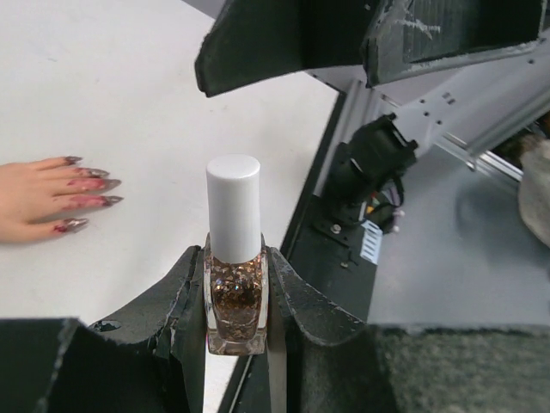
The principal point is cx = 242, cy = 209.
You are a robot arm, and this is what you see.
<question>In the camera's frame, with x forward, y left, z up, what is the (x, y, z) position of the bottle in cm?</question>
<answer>11.4, 0.2, -1.3</answer>
